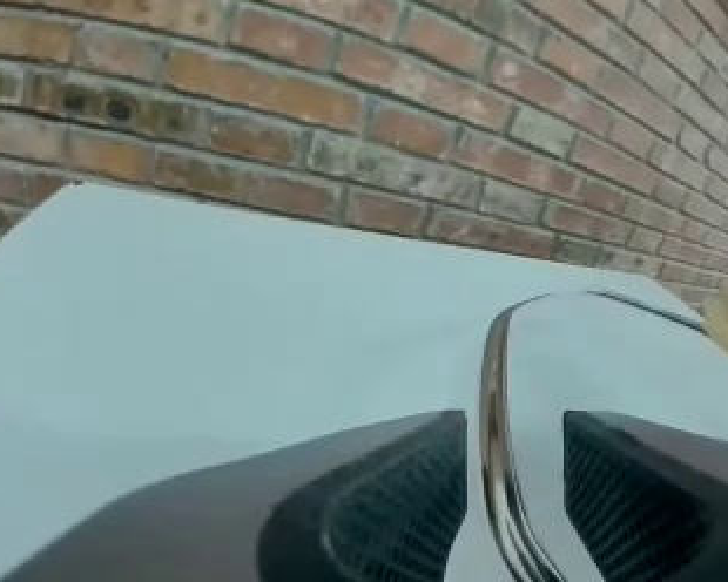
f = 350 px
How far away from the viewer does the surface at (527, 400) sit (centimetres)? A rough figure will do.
23

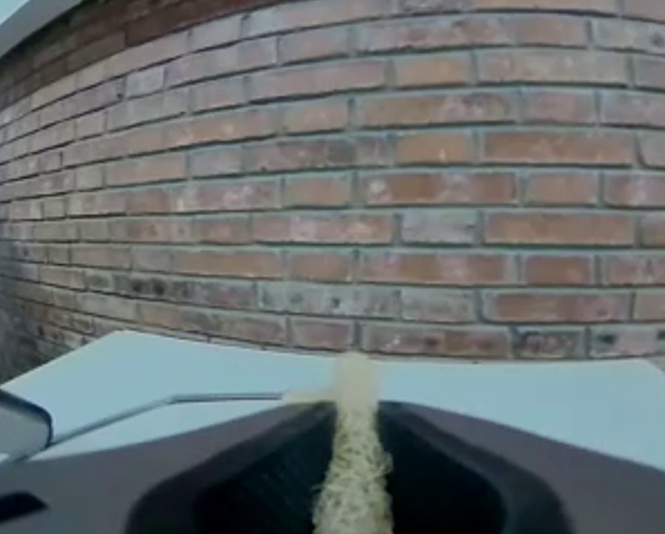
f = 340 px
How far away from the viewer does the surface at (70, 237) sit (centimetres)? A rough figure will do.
71

